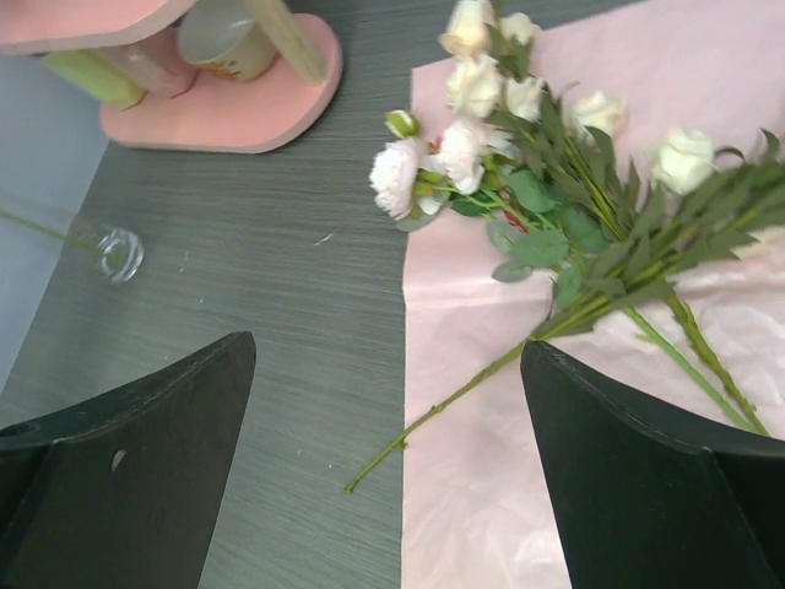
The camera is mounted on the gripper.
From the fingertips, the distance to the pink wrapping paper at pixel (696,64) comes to 39.1 cm.
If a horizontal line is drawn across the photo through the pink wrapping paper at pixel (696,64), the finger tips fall below it.
